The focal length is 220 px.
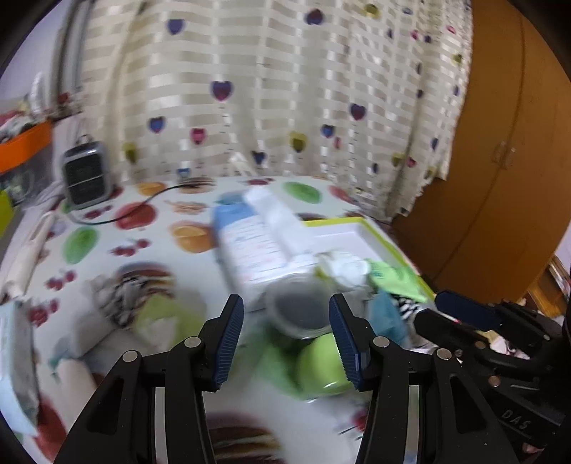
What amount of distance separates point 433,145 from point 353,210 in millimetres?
608

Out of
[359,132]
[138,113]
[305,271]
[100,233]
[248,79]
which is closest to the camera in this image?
[305,271]

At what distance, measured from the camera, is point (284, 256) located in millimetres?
226

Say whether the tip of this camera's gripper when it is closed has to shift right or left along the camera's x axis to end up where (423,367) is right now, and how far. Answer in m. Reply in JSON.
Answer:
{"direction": "right", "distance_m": 0.052}

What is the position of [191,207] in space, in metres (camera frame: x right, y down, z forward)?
(-0.175, -0.067, 0.385)

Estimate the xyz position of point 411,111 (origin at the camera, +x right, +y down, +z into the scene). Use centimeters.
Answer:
(51.0, -52.9, 66.4)

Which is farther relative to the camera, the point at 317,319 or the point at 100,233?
the point at 100,233

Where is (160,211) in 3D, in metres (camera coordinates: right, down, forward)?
(-0.230, -0.057, 0.358)

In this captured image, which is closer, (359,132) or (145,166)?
(145,166)

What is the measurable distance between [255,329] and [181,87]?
22.27 inches

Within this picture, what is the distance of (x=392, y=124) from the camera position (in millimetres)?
691

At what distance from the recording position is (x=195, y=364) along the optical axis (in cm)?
6.7

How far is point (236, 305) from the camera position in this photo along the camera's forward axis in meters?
0.107

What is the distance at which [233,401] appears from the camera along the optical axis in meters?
0.162

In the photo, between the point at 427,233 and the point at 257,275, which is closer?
the point at 257,275

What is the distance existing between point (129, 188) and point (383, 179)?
3.048ft

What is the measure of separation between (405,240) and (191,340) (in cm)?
117.1

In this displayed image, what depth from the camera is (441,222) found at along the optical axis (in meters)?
0.831

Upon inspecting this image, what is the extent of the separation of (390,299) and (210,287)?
0.227 metres

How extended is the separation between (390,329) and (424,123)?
884 mm

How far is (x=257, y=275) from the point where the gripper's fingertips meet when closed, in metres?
0.084

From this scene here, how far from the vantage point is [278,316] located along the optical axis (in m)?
0.185

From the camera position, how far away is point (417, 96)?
62.7 centimetres

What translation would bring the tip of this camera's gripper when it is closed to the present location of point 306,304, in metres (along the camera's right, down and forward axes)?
(0.020, 0.023, 0.068)

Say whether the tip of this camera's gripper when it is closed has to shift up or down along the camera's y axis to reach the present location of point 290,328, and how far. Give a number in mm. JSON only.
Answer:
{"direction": "down", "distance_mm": 39}

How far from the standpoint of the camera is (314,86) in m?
0.517

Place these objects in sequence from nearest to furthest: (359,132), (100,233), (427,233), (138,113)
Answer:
(100,233)
(138,113)
(359,132)
(427,233)
